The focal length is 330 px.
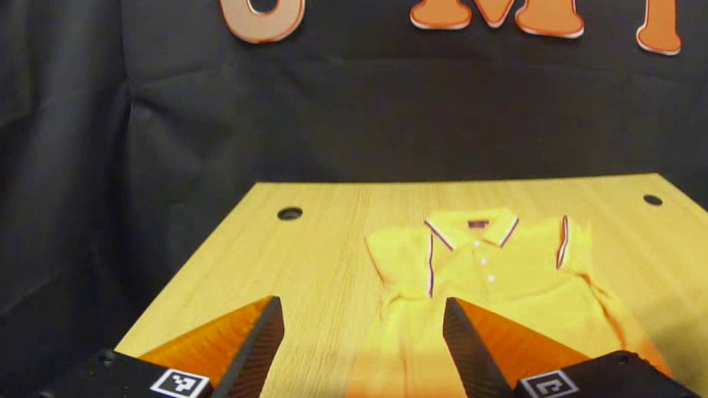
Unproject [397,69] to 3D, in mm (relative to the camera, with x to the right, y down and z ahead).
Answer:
(85, -284, 582)

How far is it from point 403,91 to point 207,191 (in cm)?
57.2

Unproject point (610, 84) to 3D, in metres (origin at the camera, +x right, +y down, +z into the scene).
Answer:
(0.517, -0.242, 0.465)

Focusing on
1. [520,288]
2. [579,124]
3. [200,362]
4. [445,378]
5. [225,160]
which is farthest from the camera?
[225,160]

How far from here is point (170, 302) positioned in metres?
0.334

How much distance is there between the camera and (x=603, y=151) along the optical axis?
0.552m

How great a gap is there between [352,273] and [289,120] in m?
0.425

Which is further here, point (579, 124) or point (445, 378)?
point (579, 124)

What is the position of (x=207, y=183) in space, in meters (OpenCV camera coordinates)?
(-0.381, -0.037, 0.785)

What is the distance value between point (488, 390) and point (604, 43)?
69.0cm

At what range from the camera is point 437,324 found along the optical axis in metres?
0.297

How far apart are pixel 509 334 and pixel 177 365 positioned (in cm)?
11.9

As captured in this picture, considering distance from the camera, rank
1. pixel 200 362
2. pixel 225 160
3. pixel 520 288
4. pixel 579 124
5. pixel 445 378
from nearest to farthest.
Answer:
pixel 200 362 < pixel 445 378 < pixel 520 288 < pixel 579 124 < pixel 225 160

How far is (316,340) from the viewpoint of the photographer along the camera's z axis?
29.2 centimetres

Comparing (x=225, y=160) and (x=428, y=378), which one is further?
(x=225, y=160)

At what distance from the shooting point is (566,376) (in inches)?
2.62

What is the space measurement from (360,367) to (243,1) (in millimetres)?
727

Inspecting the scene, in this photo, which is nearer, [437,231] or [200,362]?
[200,362]

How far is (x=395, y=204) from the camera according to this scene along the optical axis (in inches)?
21.79

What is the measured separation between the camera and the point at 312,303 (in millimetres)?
342

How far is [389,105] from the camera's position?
0.623 metres

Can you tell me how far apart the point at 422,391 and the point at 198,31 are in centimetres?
80.1

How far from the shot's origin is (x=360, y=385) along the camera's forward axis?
0.785 ft
